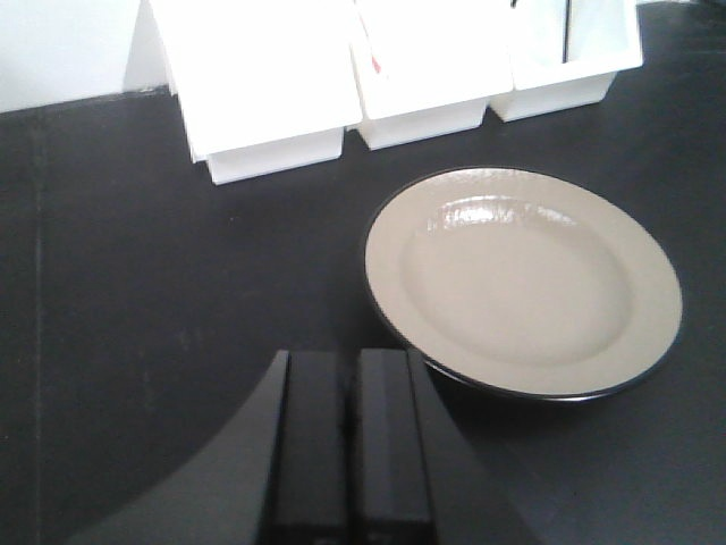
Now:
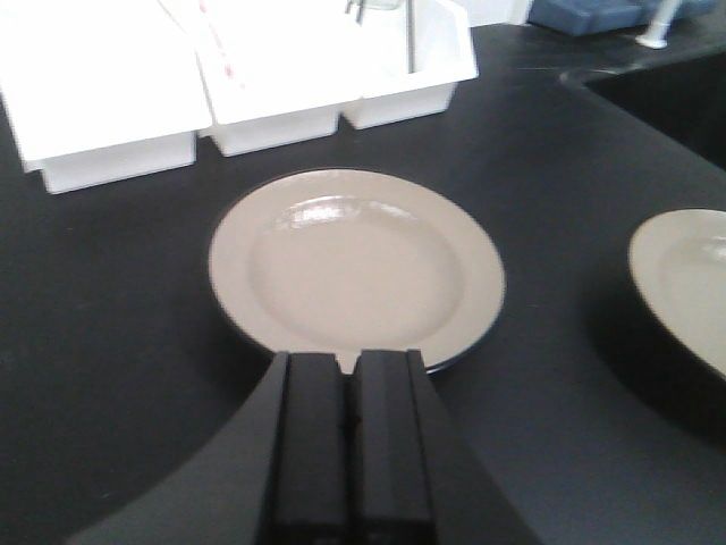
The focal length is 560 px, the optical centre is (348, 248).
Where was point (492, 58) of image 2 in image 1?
[656, 41]
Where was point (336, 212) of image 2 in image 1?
[488, 214]
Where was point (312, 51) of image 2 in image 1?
[463, 42]
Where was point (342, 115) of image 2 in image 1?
[489, 106]
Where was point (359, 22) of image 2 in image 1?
[512, 6]
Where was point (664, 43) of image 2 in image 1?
out of view
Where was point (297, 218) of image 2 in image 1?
[449, 218]
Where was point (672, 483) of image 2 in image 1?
out of view
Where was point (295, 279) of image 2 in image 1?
[447, 283]
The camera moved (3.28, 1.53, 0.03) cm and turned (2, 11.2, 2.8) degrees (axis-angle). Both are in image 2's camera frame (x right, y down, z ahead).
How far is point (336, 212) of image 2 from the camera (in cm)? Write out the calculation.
In image 1: (488, 214)
Lens distortion: small
With the camera's turn undone = (488, 214) rotated by (-2, -11.2, -2.8) degrees = (374, 230)
Shift in x = 374 - 336 = 38 px
Pixels from centre = 374 - 348 = 26 px
Depth = (focal length * move right - pixels from centre * move ahead) / shift = (560 * 3.28 - 26 * 0.03) / 38 = (1836.8 - 0.78) / 38 = 1836.02 / 38 = 48.3 cm
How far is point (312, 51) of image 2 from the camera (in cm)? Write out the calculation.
In image 1: (463, 42)
Lens distortion: small
With the camera's turn undone = (463, 42) rotated by (-2, -11.2, -2.8) degrees = (342, 65)
Shift in x = 342 - 312 = 30 px
Pixels from centre = 342 - 348 = -6 px
Depth = (focal length * move right - pixels from centre * move ahead) / shift = (560 * 3.28 - (-6) * 0.03) / 30 = (1836.8 - (-0.18)) / 30 = 1836.98 / 30 = 61.2 cm
